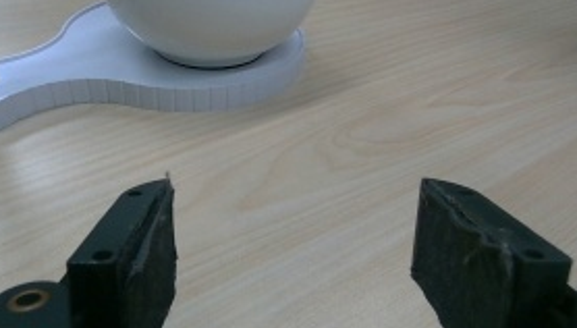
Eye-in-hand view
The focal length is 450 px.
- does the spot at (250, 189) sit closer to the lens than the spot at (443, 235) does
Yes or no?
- no
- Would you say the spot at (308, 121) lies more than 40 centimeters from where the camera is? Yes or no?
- no
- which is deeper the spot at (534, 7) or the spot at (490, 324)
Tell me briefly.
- The spot at (534, 7), it's more distant.
